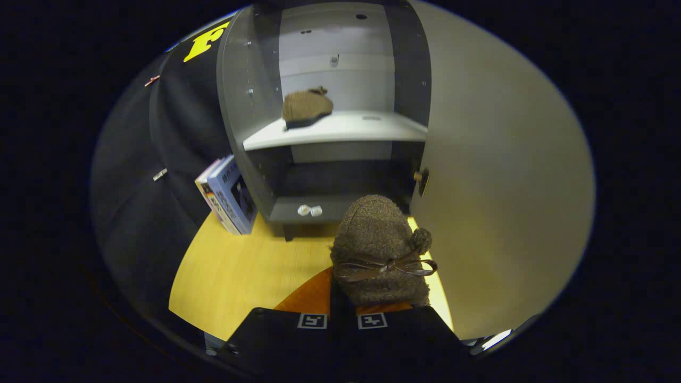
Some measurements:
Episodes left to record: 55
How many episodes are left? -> 55 episodes.
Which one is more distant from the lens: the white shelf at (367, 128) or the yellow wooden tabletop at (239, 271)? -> Farther: the yellow wooden tabletop
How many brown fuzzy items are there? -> Two.
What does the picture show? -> A gripper holds a brown fuzzy item with a bow in front of an open cabinet on a yellow tabletop, with a similar item on the white shelf and books standing to the left.
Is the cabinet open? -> Yes, the cabinet is open.
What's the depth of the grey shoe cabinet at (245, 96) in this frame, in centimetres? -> It's 25.5 cm away.
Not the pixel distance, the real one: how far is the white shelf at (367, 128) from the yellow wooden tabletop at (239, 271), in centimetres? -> 52.2 cm
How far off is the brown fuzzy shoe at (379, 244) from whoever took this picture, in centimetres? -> The camera is 12.0 cm from the brown fuzzy shoe at (379, 244).
